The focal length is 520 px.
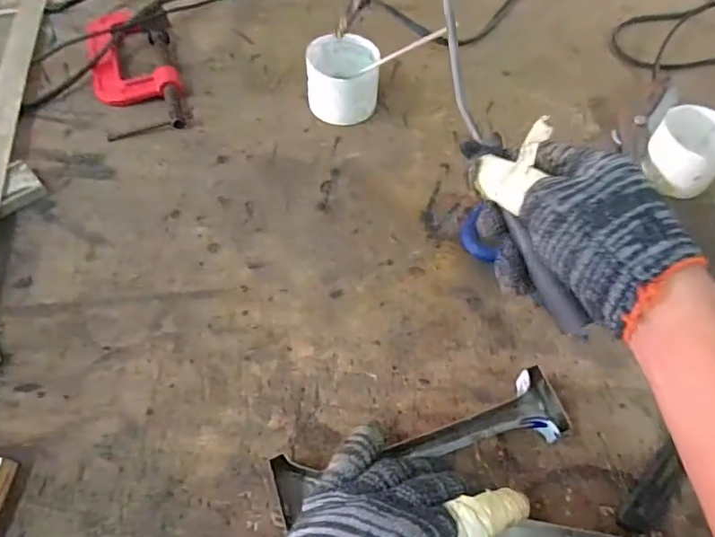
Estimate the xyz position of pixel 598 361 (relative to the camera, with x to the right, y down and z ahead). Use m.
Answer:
(0.174, 0.067, 0.366)

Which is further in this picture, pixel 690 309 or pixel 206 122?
pixel 206 122

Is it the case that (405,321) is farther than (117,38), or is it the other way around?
(117,38)

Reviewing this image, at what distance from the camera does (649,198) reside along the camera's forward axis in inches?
9.86

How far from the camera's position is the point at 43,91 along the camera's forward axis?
0.495 m

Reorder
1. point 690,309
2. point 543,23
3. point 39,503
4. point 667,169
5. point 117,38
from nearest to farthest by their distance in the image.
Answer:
1. point 690,309
2. point 39,503
3. point 667,169
4. point 117,38
5. point 543,23

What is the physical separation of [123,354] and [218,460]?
0.333 feet

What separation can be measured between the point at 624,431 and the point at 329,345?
0.209 meters

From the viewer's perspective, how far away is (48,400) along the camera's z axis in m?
0.346

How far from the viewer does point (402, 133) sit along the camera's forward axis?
1.590 feet

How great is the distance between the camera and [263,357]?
0.364 metres

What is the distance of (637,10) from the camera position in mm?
613

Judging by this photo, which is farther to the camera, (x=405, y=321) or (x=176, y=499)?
(x=405, y=321)

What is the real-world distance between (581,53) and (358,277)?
39.7 centimetres

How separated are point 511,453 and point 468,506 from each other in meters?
0.093

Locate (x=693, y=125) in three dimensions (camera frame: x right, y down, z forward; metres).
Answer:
(0.303, -0.129, 0.455)

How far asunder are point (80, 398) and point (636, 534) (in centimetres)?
35.9

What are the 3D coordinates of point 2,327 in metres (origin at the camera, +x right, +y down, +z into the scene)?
(-0.240, 0.040, 0.366)

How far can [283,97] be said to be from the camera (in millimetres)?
501

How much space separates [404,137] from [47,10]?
0.401m

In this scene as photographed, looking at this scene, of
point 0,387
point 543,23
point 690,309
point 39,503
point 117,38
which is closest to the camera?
point 690,309

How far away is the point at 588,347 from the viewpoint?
37.0 cm

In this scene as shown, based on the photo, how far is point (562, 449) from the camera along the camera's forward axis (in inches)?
13.18
